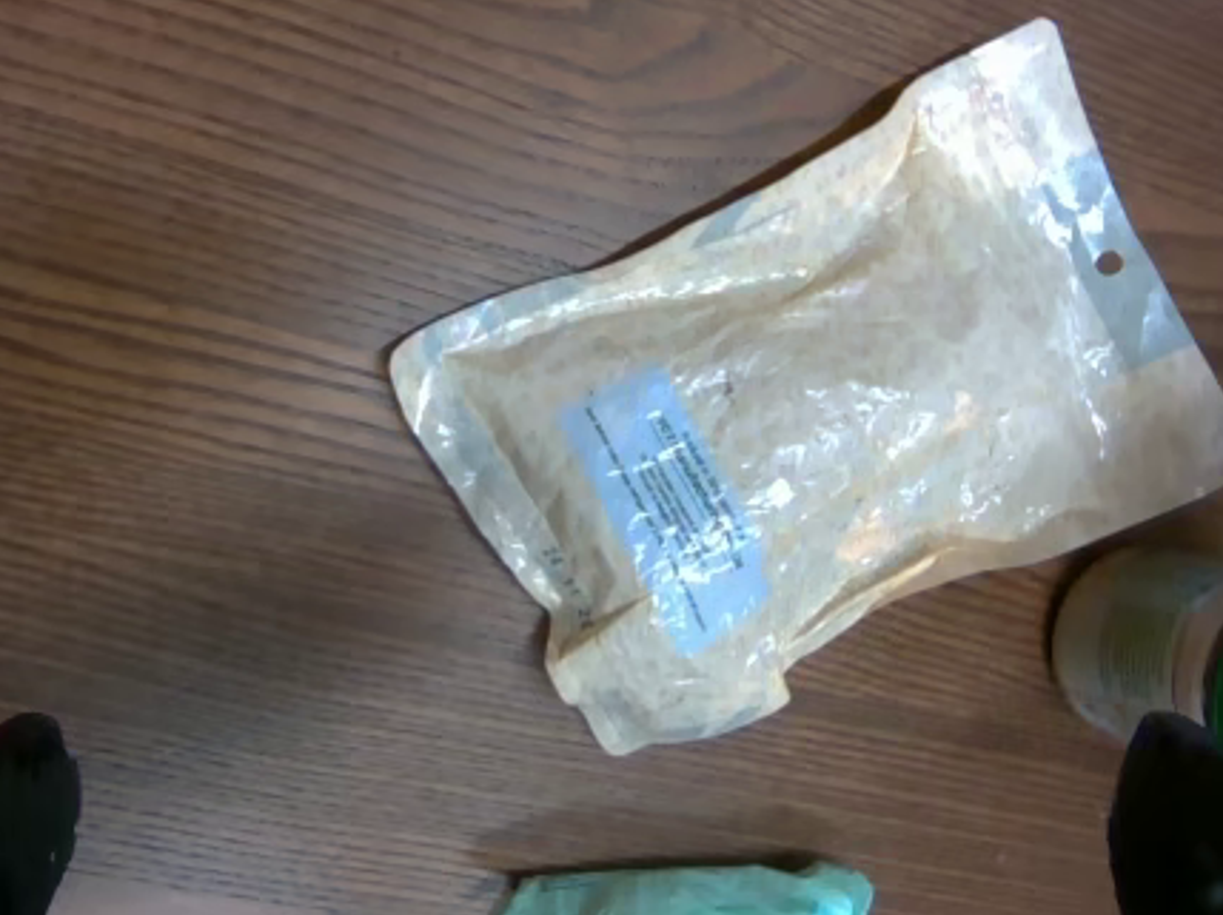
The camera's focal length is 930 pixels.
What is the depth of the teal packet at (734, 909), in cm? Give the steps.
Physical span ≈ 11.3 cm
Edges: (506, 909), (868, 909)
Span in pixels = 868 − 506 = 362 px
Distance from the camera = focal length × physical span / span in pixels = 930 × 11.3 / 362 = 29.0 cm
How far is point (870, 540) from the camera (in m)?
0.275
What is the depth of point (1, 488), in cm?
24.5
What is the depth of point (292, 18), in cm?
25.4
